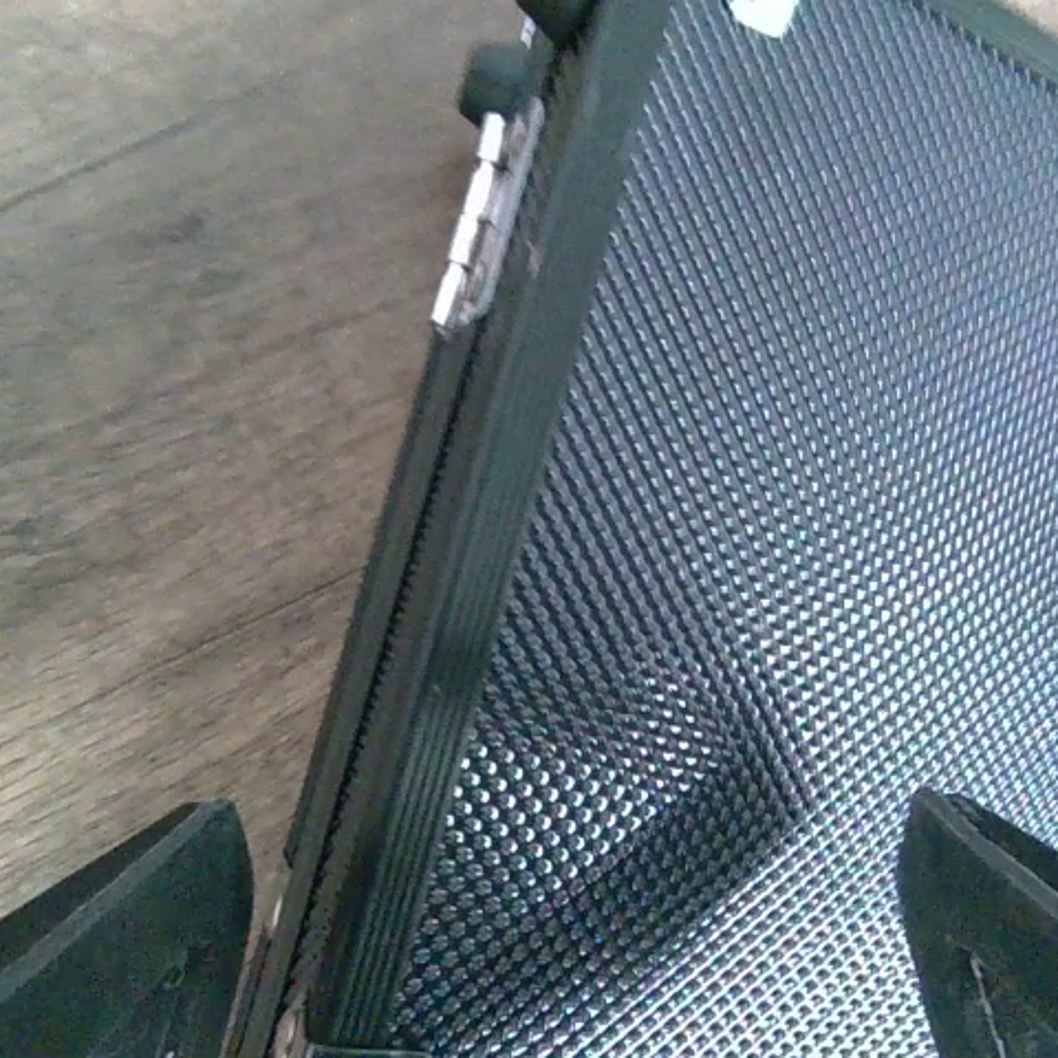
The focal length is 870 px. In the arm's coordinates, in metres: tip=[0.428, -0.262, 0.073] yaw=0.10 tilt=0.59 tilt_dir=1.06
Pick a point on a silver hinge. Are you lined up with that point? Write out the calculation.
Silver hinge: at (505, 153)
Where the gripper would land: (576, 851)
Gap right in the picture: about -0.001 m
Gap up in the picture: about 0.089 m
Picture right, in the arm's axes = (cos(yaw), sin(yaw)) = (cos(0.10), sin(0.10)) = (0.995, 0.100)
Picture up, in the arm's axes = (-sin(yaw), cos(yaw)) = (-0.100, 0.995)
Move = gap right * picture right + gap up * picture up = -0.001 * (0.995, 0.100) + 0.089 * (-0.100, 0.995) = (-0.010, 0.088) m
Goal = tip + move = (0.428, -0.262) + (-0.010, 0.088) = (0.418, -0.174) m
Length of the move = sqrt((-0.010)^2 + 0.088^2) = 0.089 m
Lined up (within 0.02 m)? 0.089 >= 0.02, so no
